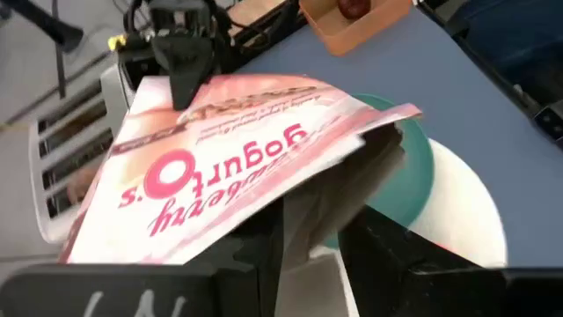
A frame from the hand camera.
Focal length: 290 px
<question>Which one is more distant from the lens: the surface at <34, 99> or the surface at <353, 210>? Tell me briefly.</question>
<answer>The surface at <34, 99>, I'd say.</answer>
<question>closer to camera: the surface at <39, 291> or the surface at <50, 42>? Tell me briefly.</question>
<answer>Looks like the surface at <39, 291>.</answer>
<question>What is the depth value of the surface at <480, 78> (mm)? Tell me briefly.</question>
<answer>Close to 452 mm.</answer>
<question>Along the viewing direction, how far away is the surface at <533, 116> (mm)? Tell me briefly.</question>
<answer>407 mm.</answer>
<question>Distance from camera to the surface at <32, 53>: does it exceed 1100 mm?</question>
<answer>Yes.</answer>
<question>Distance of the surface at <533, 116> relative to the surface at <353, 210> (mm)? Tell me briefly.</question>
<answer>471 mm or so.</answer>
